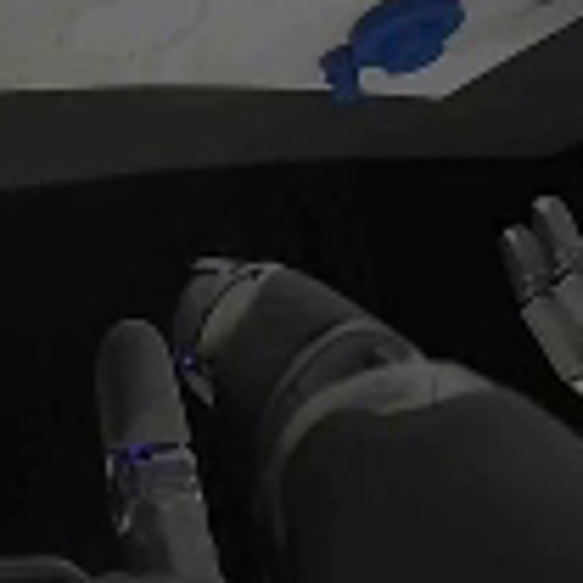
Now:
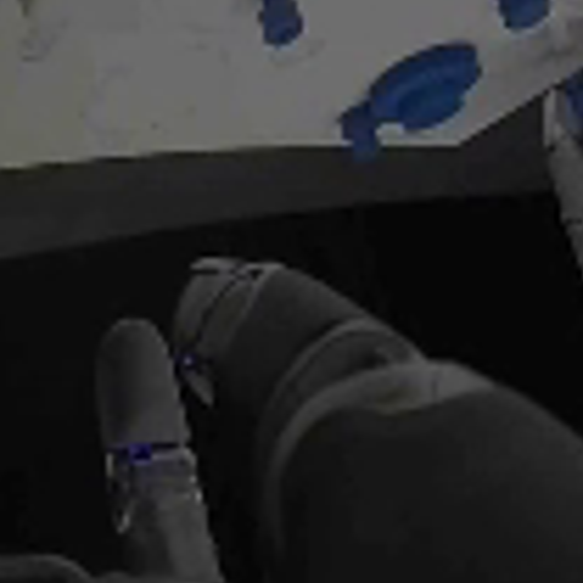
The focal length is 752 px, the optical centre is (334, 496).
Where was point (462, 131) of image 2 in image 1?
[445, 83]
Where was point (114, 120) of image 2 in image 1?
[93, 47]
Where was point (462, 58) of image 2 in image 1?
[444, 1]
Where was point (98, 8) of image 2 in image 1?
out of view
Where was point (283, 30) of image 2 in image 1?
out of view
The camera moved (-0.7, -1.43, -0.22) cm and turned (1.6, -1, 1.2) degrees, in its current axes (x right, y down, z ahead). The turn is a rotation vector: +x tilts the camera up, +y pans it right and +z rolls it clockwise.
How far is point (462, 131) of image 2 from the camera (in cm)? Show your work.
Match in image 1: (445, 83)
Lens distortion: too large to triangulate
Depth by eye ≈ 47.7 cm
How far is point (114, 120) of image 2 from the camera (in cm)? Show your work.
Match in image 1: (93, 47)
Lens distortion: too large to triangulate
Depth by eye ≈ 28.8 cm
